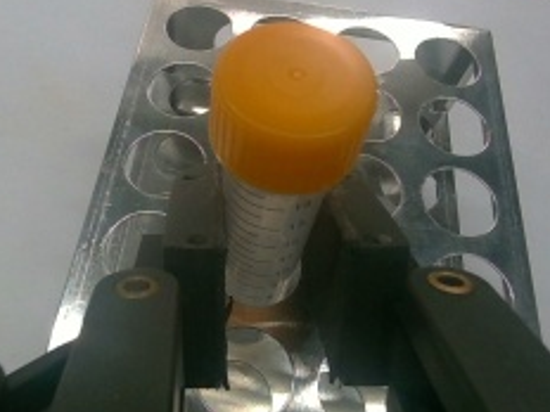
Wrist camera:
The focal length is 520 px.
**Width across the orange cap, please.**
0.7 in

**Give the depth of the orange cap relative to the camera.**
2.4 in

